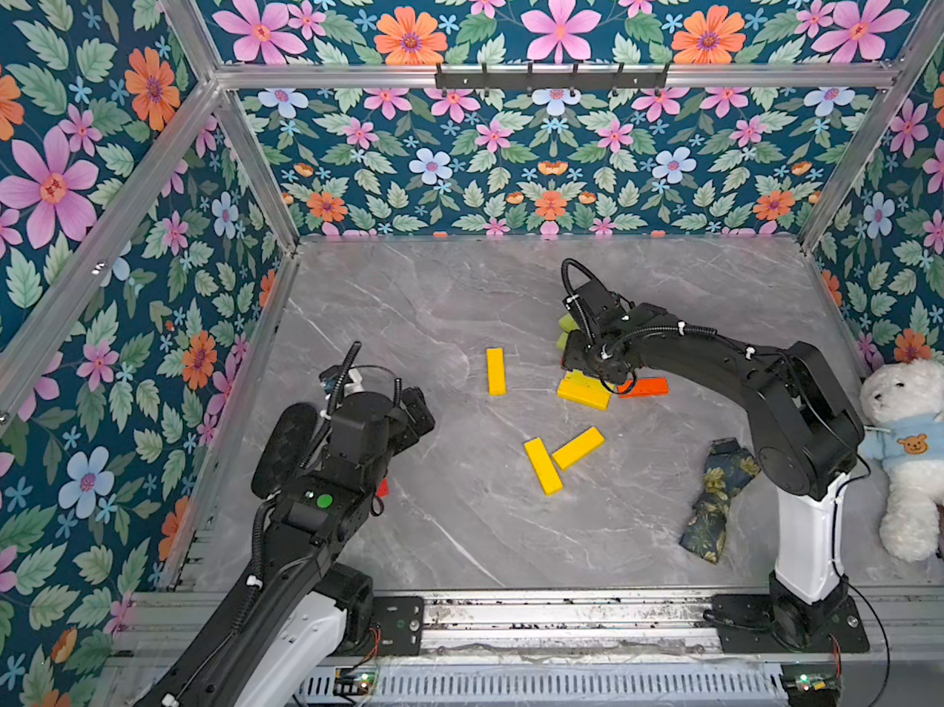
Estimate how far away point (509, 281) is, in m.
1.15
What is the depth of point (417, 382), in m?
1.00
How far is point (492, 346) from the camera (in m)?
1.04
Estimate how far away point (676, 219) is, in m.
1.24
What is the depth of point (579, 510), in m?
0.86
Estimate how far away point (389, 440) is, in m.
0.70
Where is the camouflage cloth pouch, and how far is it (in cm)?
(704, 533), 80.5 cm
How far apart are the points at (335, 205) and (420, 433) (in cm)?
65.8
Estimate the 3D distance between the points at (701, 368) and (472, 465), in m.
0.46
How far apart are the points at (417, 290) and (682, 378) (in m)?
0.65
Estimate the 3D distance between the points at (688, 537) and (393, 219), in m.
0.86
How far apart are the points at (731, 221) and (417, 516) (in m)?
0.91
